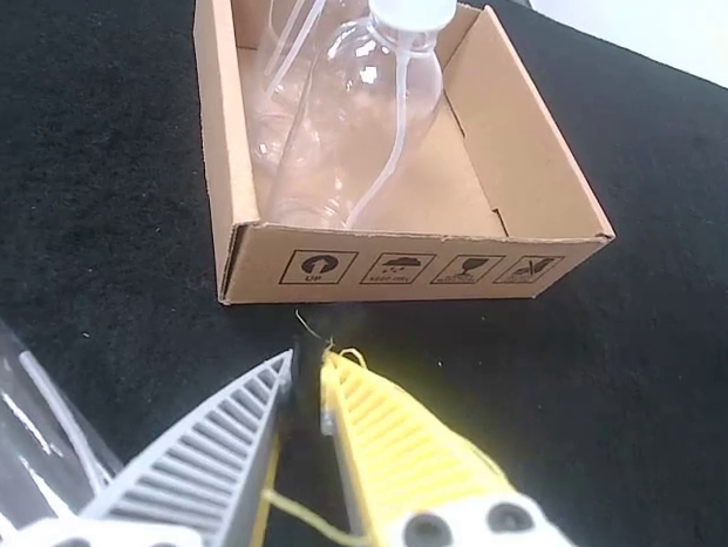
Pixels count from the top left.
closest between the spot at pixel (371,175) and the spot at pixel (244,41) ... The spot at pixel (371,175).
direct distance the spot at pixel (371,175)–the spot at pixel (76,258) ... 111 mm.
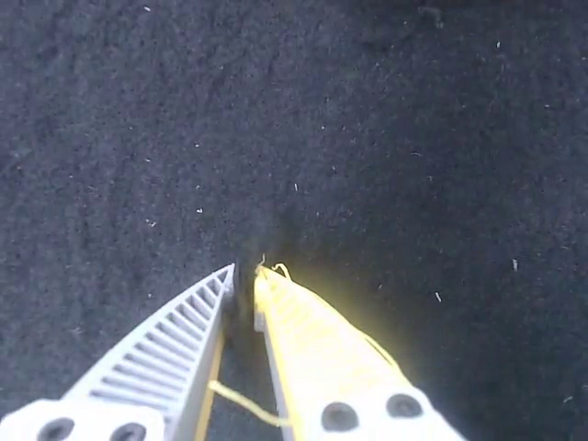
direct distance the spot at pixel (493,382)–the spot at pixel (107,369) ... 121 mm.
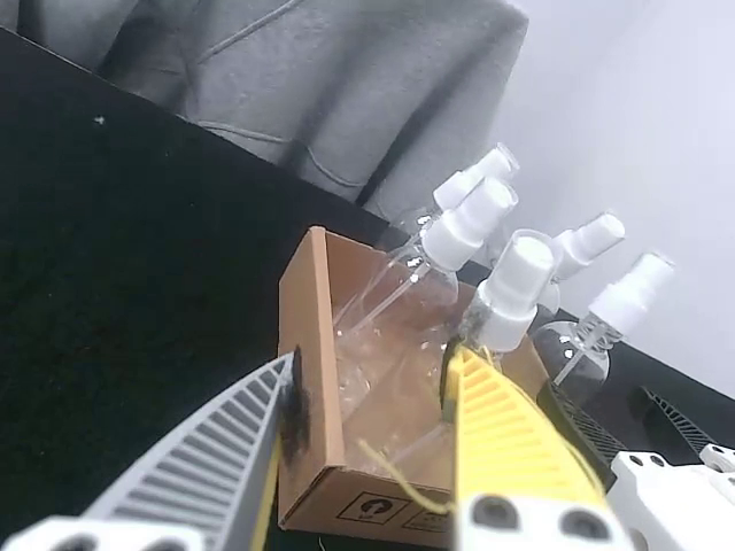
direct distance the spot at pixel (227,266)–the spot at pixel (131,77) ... 333 mm.
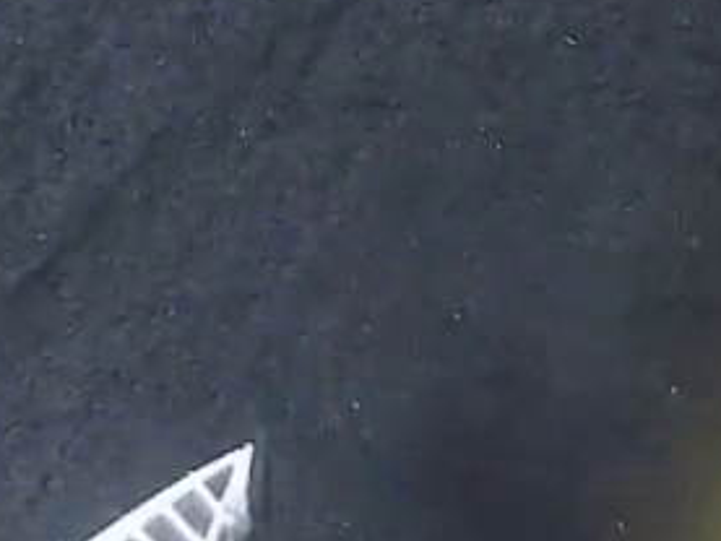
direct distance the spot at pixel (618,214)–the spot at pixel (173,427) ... 85 mm.
